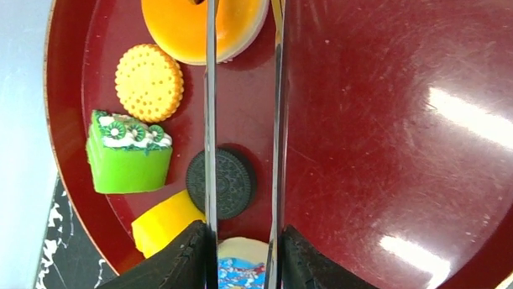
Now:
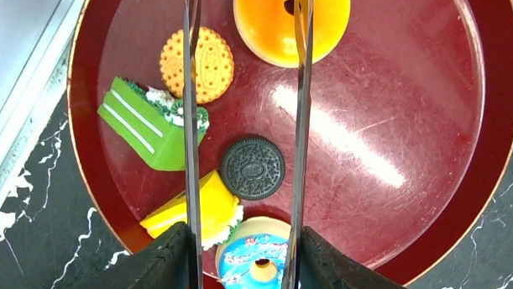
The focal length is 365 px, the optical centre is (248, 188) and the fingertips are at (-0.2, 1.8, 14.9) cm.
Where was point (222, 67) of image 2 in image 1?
[167, 79]
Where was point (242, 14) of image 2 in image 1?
[150, 20]
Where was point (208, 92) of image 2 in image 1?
[160, 108]
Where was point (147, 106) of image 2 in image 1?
[98, 132]
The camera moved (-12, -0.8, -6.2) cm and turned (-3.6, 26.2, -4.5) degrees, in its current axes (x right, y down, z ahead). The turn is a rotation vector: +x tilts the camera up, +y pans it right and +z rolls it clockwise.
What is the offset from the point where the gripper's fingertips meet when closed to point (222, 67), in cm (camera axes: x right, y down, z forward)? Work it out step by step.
Same point in image 1: (167, 79)
Lens distortion: small
Without the rotation = (167, 79) rotated by (3.6, -26.2, 4.5) degrees = (-36, 7)
Parallax in x = -36 − 222 = -258 px
Pixels from centre = -36 − 248 = -284 px
Depth = (focal length × move right − pixels from centre × move ahead) ÷ parallax = (365 × (-12) − (-284) × (-6.2)) ÷ (-258) = (-4380 − 1760.8) ÷ (-258) = -6140.8 ÷ (-258) = 23.8 cm
Right of the camera = (x − centre x) × depth ÷ focal length = (222 − 248) × 23.8 ÷ 365 = -1.7 cm
Down from the camera = (y − centre y) × depth ÷ focal length = (67 − 188) × 23.8 ÷ 365 = -7.9 cm
Offset = (right, down, depth) − fingertips = (-1.7, -7.9, 23.8) − (-0.2, 1.8, 14.9) = (-1.5, -9.7, 8.9) cm
Between the fingers? no
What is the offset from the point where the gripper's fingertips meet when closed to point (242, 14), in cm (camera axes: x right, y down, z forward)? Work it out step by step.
Same point in image 1: (150, 20)
Lens distortion: small
Without the rotation = (150, 20) rotated by (3.6, -26.2, 4.5) degrees = (-59, -79)
Parallax in x = -59 − 242 = -301 px
Pixels from centre = -59 − 248 = -307 px
Depth = (focal length × move right − pixels from centre × move ahead) ÷ parallax = (365 × (-12) − (-307) × (-6.2)) ÷ (-301) = (-4380 − 1903.4) ÷ (-301) = -6283.4 ÷ (-301) = 20.9 cm
Right of the camera = (x − centre x) × depth ÷ focal length = (242 − 248) × 20.9 ÷ 365 = -0.3 cm
Down from the camera = (y − centre y) × depth ÷ focal length = (14 − 188) × 20.9 ÷ 365 = -10.0 cm
Offset = (right, down, depth) − fingertips = (-0.3, -10.0, 20.9) − (-0.2, 1.8, 14.9) = (-0.1, -11.8, 6.0) cm
Between the fingers? no
